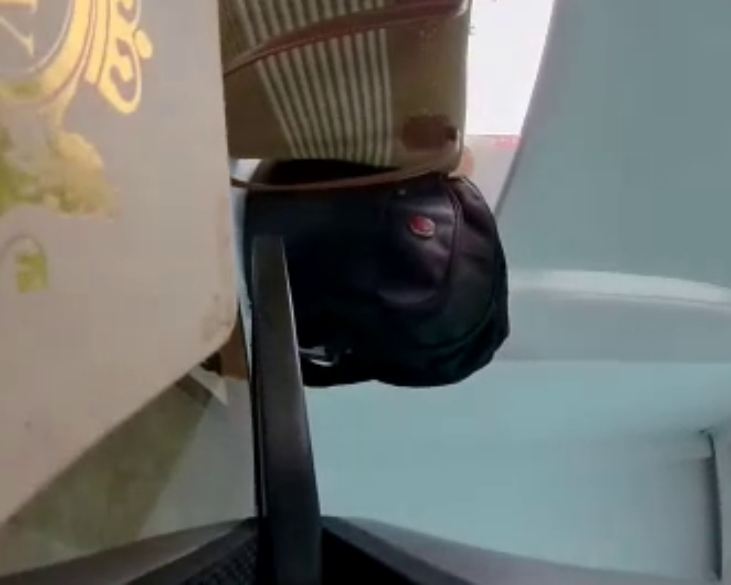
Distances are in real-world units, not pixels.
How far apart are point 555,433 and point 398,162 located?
1.175 metres

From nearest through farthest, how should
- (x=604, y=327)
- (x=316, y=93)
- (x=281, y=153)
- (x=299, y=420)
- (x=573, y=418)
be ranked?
(x=299, y=420) → (x=316, y=93) → (x=281, y=153) → (x=604, y=327) → (x=573, y=418)

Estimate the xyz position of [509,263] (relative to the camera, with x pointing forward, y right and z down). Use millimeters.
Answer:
(726, 310, -67)

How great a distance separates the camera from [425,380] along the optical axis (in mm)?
385

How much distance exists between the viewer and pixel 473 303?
1.238 ft

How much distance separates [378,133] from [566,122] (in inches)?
12.22

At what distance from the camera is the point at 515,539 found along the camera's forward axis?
1.033 m

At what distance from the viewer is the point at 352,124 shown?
32.8 centimetres

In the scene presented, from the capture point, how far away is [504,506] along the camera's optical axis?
3.557ft

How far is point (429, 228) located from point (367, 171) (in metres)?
0.100

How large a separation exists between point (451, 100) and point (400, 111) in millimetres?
51

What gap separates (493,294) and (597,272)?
527 mm

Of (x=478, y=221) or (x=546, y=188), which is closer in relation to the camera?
(x=478, y=221)

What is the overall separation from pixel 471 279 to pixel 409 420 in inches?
34.11

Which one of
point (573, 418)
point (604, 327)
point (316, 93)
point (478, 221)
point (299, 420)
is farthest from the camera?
point (573, 418)

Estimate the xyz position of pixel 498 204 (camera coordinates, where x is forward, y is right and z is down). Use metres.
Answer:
(0.587, 0.231, -0.157)

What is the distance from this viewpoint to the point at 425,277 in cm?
35.4

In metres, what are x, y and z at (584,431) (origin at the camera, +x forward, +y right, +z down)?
(1.109, 0.841, 0.478)

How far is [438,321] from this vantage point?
1.151ft

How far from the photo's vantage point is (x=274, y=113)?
305mm

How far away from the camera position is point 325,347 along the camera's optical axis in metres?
0.450

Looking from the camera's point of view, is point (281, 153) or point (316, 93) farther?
point (281, 153)

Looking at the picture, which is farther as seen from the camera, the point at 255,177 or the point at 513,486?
the point at 513,486
